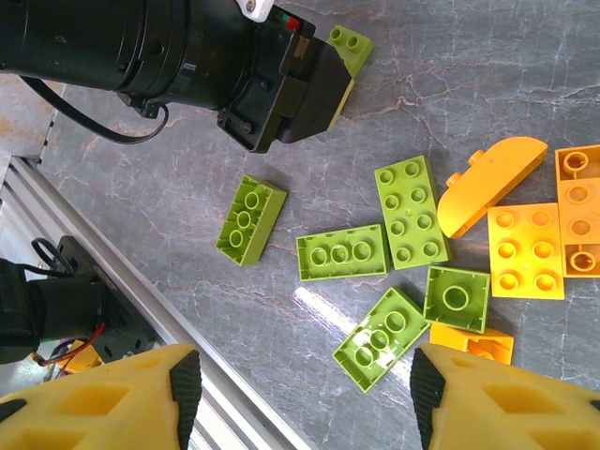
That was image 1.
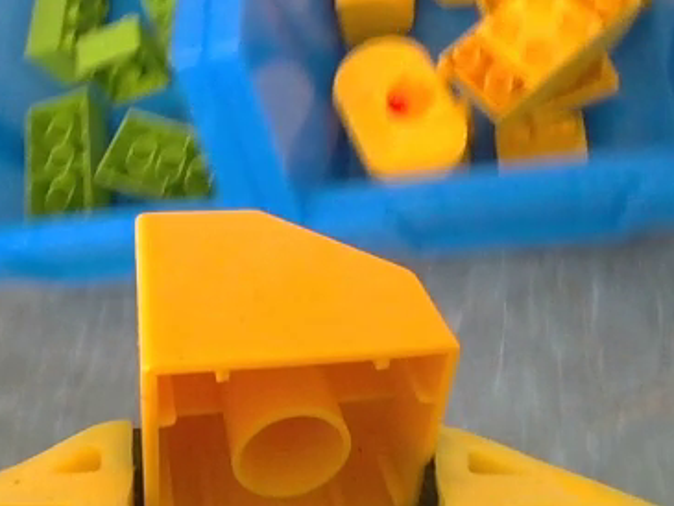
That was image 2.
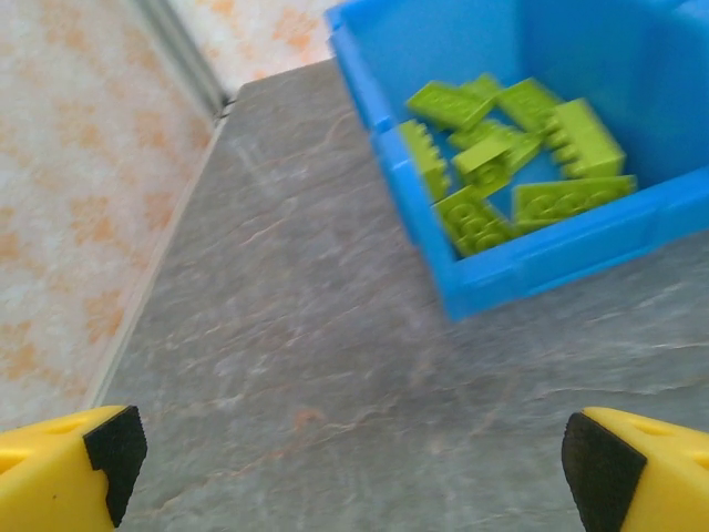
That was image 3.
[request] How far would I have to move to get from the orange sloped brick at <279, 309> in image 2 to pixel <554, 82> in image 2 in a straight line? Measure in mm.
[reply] 199 mm
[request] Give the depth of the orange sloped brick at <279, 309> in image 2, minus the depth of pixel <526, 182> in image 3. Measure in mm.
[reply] -223 mm
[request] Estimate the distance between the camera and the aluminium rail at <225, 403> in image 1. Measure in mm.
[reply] 307 mm
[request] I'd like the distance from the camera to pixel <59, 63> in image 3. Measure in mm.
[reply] 410 mm
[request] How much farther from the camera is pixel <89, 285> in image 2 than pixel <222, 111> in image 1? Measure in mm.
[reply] 124 mm
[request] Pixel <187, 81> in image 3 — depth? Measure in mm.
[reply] 565 mm
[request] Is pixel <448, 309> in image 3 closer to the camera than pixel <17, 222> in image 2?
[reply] yes
